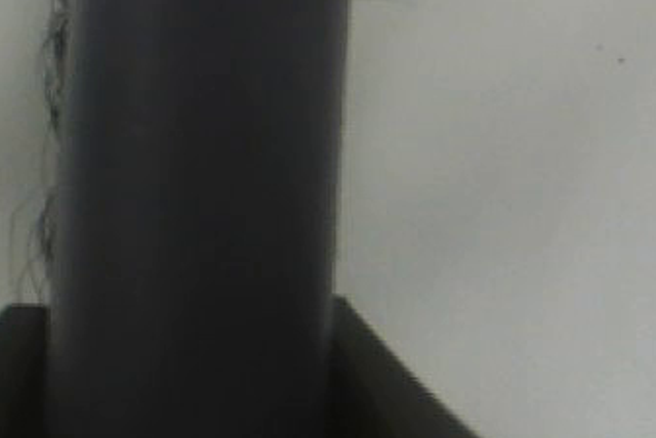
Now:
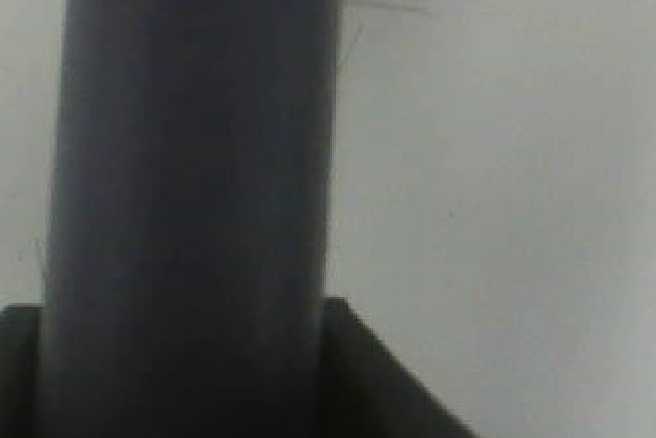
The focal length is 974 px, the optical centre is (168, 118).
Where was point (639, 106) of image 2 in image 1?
out of view
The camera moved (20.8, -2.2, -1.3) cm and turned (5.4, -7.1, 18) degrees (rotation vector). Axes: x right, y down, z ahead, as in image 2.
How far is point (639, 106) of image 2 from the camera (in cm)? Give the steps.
Match in image 1: out of view, so can't triangulate
Estimated depth ~ 24.2 cm
